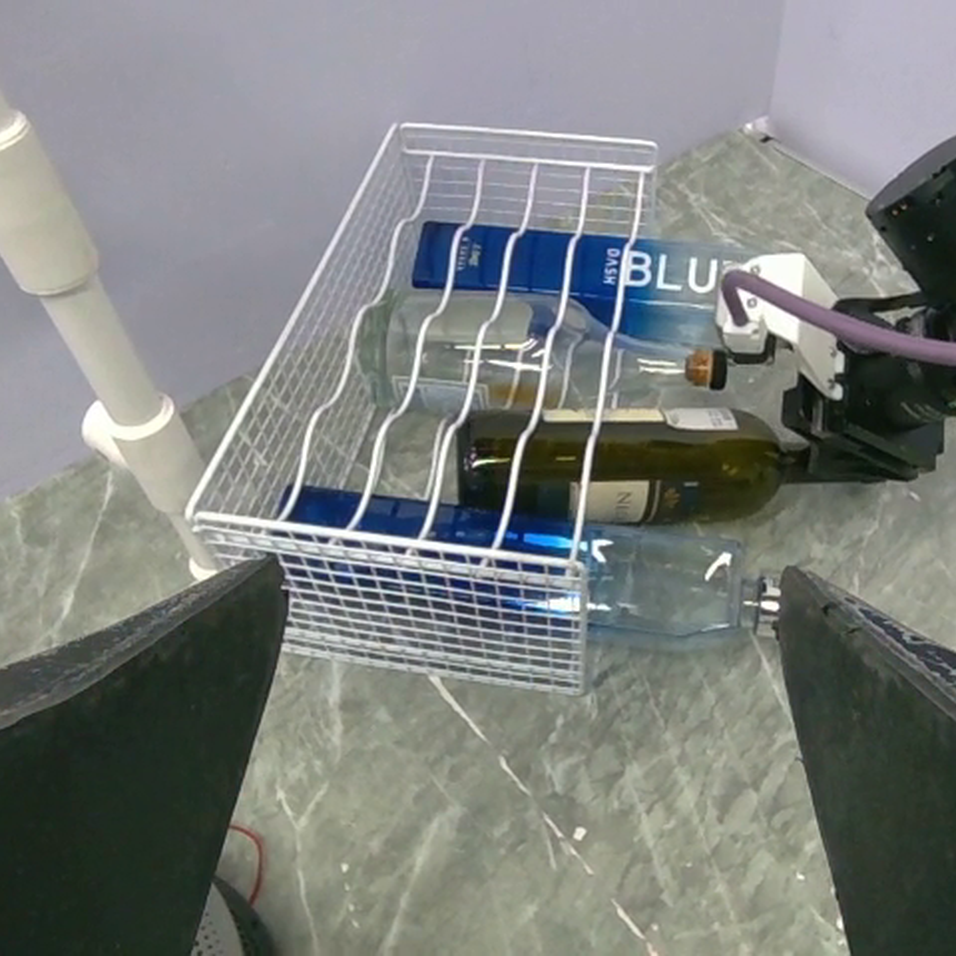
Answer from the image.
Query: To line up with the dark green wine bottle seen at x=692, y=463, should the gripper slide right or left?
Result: Right
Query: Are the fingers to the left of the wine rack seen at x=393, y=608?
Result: No
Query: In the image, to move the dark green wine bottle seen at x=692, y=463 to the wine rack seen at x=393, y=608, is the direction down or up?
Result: Down
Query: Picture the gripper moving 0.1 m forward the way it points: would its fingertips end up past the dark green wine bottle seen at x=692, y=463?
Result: No
